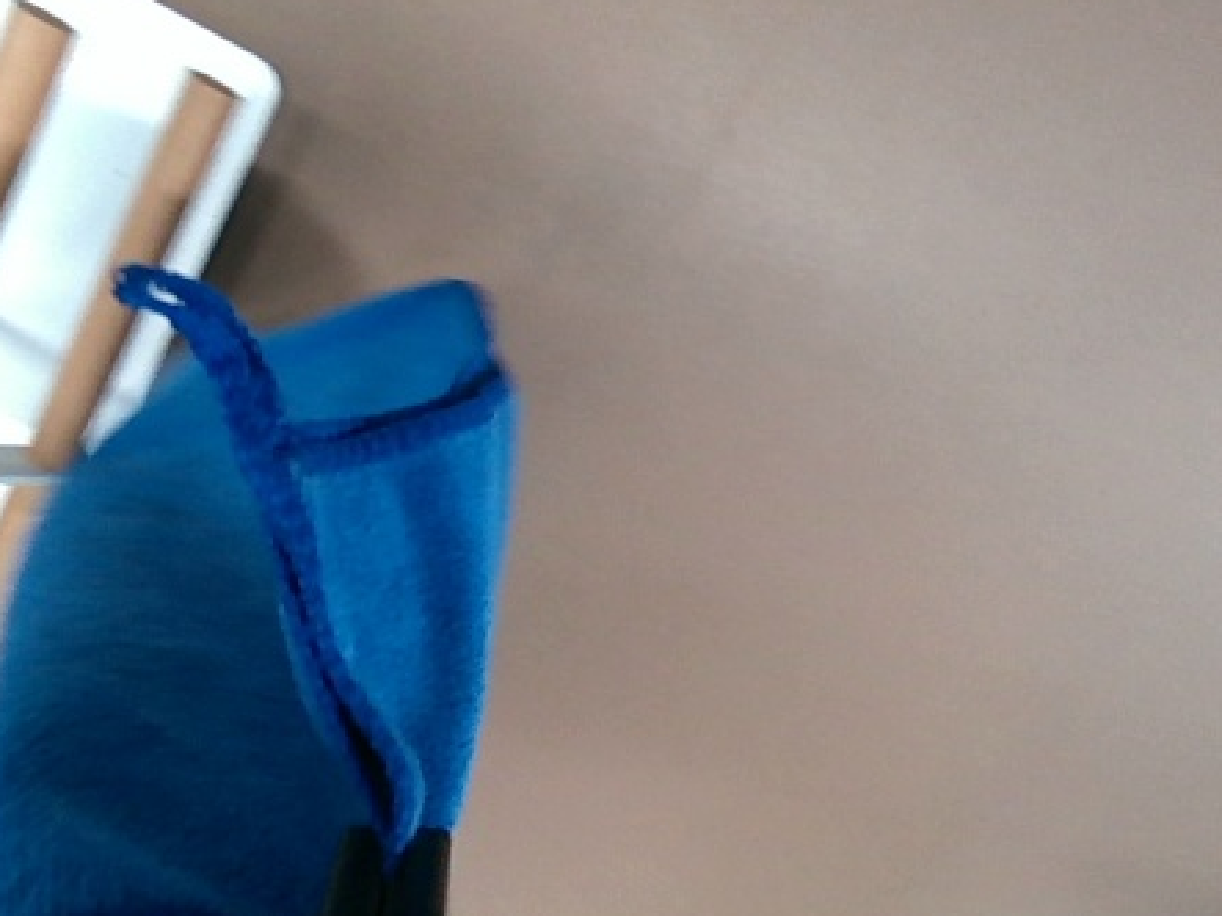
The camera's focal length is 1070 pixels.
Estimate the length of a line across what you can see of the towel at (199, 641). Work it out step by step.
Actual span ≈ 10.8 cm
Endpoints: (6, 616), (484, 680)
Span in pixels = √((484 − 6)² + (680 − 616)²) = 482 px
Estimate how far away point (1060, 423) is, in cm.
53.8
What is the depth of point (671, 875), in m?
0.64
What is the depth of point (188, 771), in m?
0.19
